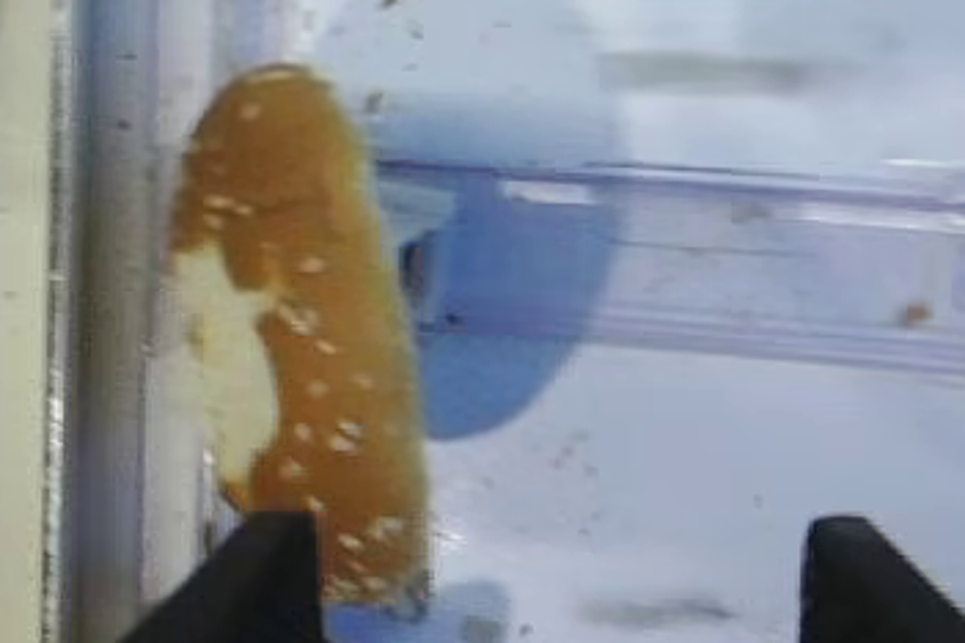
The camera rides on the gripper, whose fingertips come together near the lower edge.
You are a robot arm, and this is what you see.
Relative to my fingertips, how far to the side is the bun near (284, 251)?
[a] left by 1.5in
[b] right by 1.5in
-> [a] left by 1.5in
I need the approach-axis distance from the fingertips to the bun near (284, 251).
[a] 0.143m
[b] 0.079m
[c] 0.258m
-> [b] 0.079m
